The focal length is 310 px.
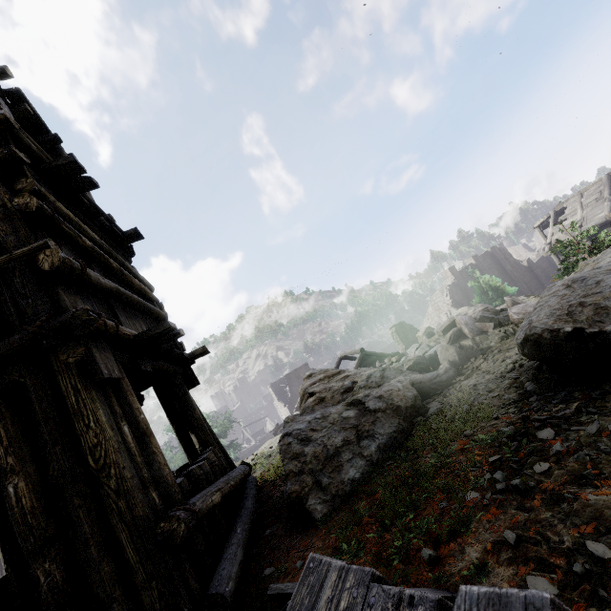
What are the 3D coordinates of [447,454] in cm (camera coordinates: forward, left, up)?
(312, -145, -153)

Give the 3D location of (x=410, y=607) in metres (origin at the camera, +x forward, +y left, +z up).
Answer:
(0.88, -0.30, -0.87)

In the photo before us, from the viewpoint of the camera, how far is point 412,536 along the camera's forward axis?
225 cm

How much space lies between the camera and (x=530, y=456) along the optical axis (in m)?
2.44

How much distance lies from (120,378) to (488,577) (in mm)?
3273

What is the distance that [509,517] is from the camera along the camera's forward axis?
199cm

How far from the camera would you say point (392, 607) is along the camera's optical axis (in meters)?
0.93

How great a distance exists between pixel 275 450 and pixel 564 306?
7.52 m

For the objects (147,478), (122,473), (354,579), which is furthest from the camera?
(147,478)

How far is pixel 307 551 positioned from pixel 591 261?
622 centimetres

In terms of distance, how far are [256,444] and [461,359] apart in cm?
5033

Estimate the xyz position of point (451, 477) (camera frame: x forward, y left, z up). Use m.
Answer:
(2.70, -1.28, -1.52)

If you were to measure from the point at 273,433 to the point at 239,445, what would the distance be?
479 centimetres

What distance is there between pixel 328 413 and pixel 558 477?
3099mm

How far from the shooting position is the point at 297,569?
2734 mm

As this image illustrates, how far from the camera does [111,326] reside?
3.13m

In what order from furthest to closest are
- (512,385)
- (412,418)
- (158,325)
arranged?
(412,418) > (512,385) > (158,325)

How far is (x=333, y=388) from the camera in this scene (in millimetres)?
5965

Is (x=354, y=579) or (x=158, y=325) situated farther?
(x=158, y=325)

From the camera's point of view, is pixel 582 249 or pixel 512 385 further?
pixel 582 249

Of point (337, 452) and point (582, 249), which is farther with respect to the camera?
point (582, 249)

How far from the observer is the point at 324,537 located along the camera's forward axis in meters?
3.00

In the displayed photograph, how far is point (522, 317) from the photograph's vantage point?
239 inches
